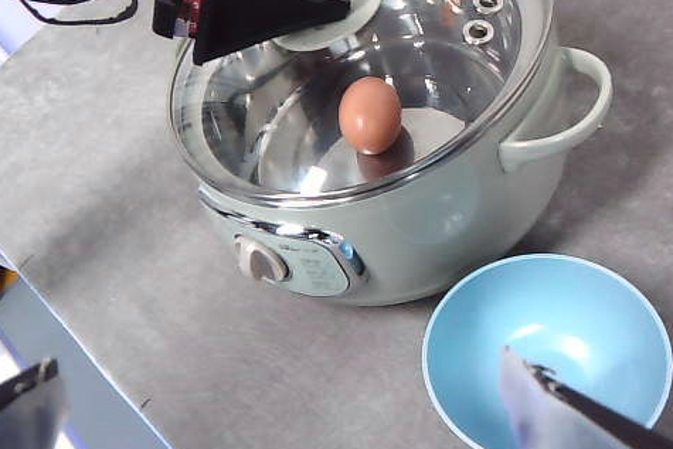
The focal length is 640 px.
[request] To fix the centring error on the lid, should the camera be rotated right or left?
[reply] right
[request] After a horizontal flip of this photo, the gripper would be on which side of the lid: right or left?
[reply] right
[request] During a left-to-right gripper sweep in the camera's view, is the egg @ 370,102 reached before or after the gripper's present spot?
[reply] after
